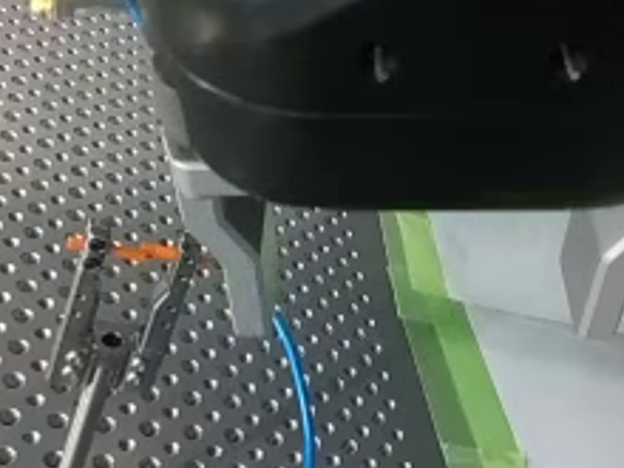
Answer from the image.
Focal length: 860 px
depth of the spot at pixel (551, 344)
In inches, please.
Around 21.9 inches
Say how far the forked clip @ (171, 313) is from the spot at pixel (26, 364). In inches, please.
Around 6.7 inches
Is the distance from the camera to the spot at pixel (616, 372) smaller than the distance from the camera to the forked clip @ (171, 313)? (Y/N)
N
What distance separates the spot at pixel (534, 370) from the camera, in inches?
Around 20.8 inches
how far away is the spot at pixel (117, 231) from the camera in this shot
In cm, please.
Around 48.8 centimeters
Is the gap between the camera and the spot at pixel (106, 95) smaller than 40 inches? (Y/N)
Y
